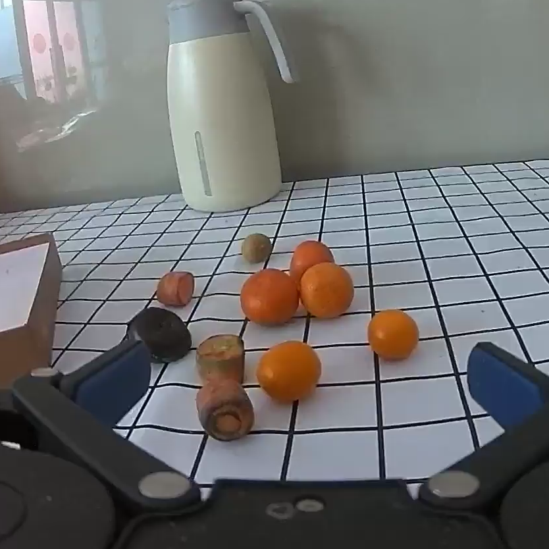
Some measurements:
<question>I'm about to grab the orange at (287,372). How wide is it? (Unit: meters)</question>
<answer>0.036 m</answer>
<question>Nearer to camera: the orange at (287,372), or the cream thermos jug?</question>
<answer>the orange</answer>
